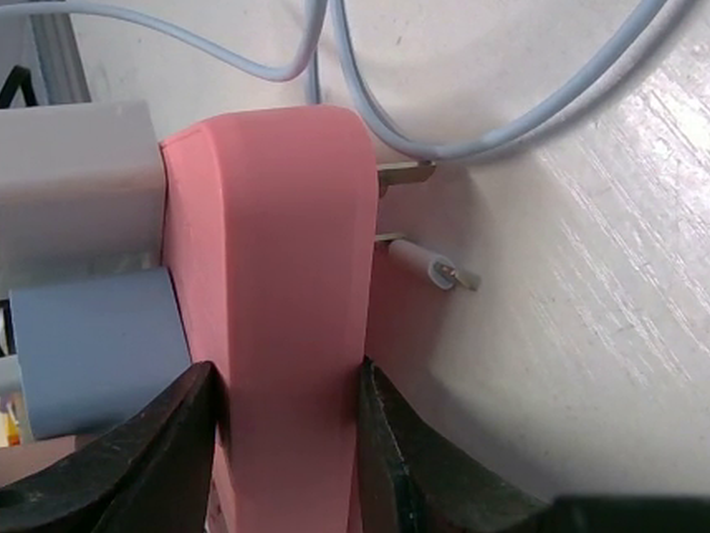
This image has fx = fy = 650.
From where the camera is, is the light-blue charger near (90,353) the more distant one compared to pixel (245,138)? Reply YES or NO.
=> YES.
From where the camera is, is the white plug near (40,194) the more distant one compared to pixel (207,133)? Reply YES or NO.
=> YES.
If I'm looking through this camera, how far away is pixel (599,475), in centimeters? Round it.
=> 11 cm.
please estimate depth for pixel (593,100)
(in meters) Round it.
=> 0.11 m.
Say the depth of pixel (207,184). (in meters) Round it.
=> 0.12 m.
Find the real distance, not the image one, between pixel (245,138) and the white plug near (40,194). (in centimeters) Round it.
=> 6 cm.
